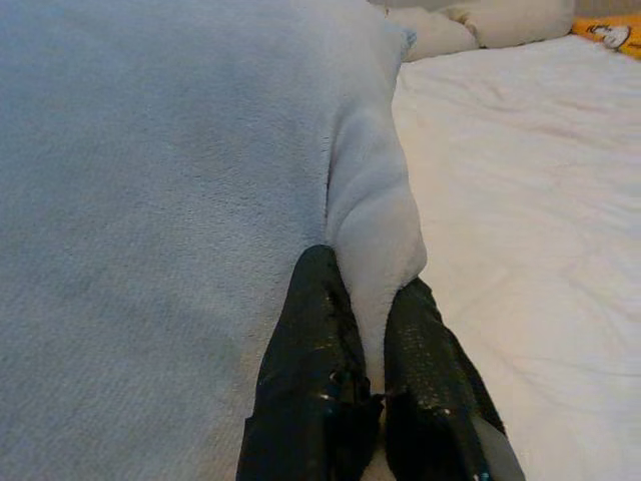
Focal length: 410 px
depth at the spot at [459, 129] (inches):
27
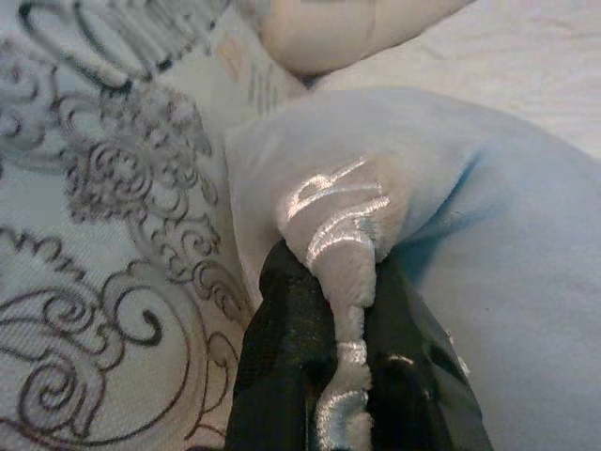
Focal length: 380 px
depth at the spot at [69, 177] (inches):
6
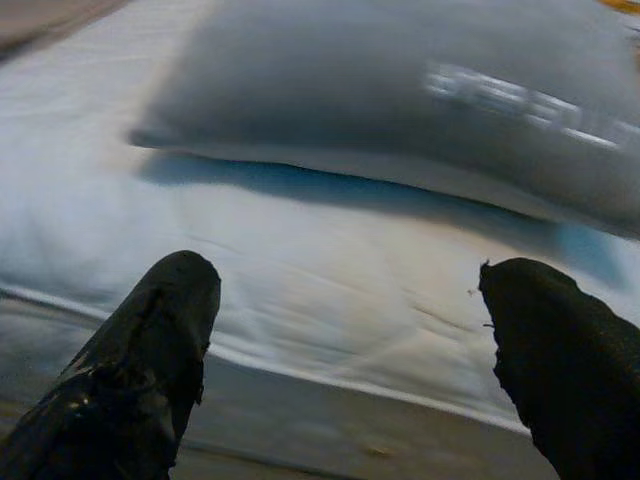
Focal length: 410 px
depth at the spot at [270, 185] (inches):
13
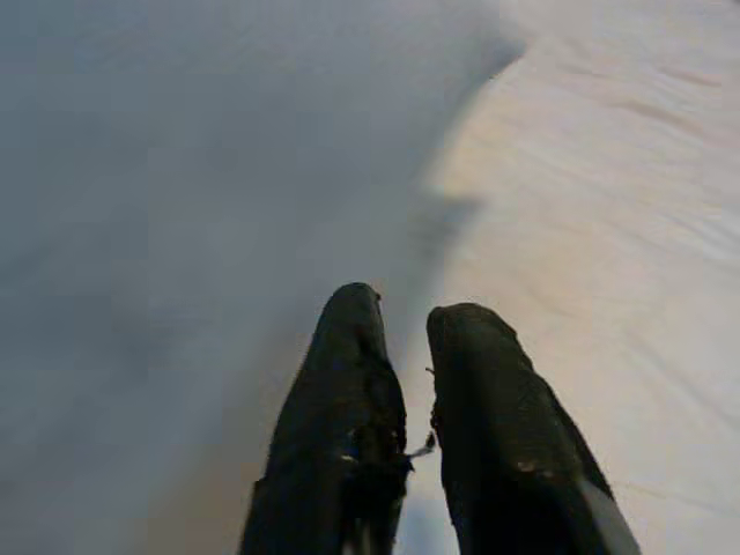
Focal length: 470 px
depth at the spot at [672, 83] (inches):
22
